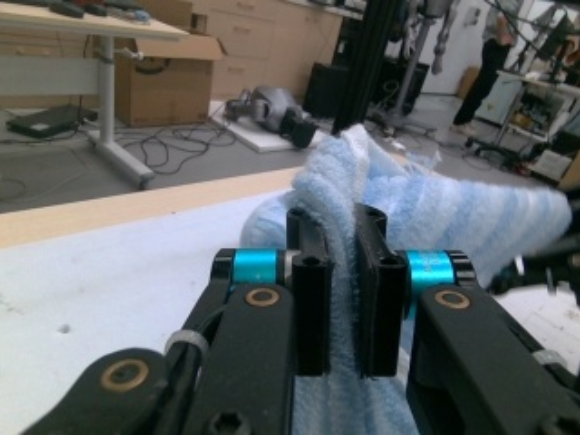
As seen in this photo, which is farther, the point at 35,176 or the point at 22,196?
the point at 35,176

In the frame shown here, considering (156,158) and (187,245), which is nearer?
(187,245)

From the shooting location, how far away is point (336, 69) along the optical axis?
2.962m

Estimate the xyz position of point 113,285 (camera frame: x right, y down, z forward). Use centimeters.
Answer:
(-11.8, 4.6, 26.4)

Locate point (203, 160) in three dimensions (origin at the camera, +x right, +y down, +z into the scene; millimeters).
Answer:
(-450, -299, 2065)

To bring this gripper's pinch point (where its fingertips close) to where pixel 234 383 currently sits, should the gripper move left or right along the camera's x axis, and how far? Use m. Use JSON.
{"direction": "left", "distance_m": 0.018}

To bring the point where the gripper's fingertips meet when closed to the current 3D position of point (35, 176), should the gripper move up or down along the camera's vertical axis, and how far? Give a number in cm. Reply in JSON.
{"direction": "up", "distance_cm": 17.1}

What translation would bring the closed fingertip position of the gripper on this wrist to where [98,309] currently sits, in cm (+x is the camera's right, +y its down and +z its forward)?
(-12.9, 4.9, 13.1)

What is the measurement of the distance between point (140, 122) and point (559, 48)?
10.919ft

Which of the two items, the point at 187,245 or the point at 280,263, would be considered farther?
the point at 187,245

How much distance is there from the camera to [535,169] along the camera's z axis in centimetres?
310.4

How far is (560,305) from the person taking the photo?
36.4cm

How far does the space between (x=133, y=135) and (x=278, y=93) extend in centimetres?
93.4

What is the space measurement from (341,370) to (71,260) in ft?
0.811

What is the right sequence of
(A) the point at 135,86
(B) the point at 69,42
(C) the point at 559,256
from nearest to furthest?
(C) the point at 559,256, (B) the point at 69,42, (A) the point at 135,86

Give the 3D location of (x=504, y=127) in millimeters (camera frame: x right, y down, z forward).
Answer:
(2085, -871, 3778)

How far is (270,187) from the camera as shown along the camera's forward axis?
46.4 cm

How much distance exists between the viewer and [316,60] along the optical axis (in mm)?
3293

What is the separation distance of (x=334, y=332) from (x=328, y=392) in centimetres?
1.4

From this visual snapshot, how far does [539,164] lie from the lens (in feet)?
10.180

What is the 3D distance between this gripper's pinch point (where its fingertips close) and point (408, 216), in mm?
54

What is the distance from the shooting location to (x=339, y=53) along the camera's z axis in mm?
3405

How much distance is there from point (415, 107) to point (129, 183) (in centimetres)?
331.0

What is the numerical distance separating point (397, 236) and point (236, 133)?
2344mm

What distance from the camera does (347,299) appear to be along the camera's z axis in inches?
3.63

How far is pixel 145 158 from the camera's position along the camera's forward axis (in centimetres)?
193.4

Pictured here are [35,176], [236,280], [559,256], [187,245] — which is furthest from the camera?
[35,176]
